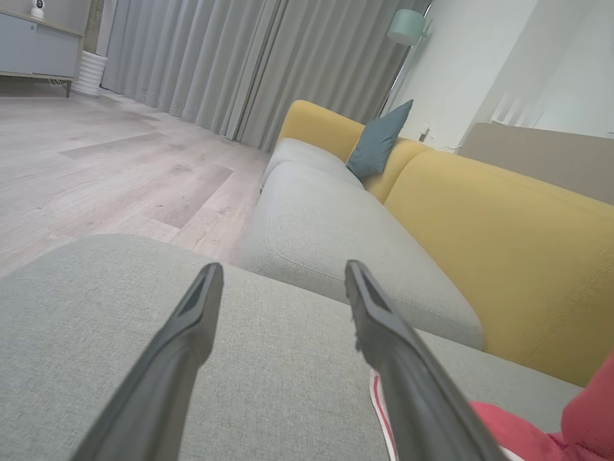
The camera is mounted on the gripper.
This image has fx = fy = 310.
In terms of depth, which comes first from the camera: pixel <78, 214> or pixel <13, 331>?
Pixel <13, 331>
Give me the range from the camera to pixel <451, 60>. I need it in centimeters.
About 235.3cm
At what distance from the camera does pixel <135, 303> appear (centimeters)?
About 29.7cm
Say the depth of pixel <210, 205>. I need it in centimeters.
About 157.0cm
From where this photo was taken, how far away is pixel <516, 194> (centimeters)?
About 89.1cm
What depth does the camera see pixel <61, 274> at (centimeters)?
About 30.2cm
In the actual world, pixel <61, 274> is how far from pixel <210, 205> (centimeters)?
About 130.2cm
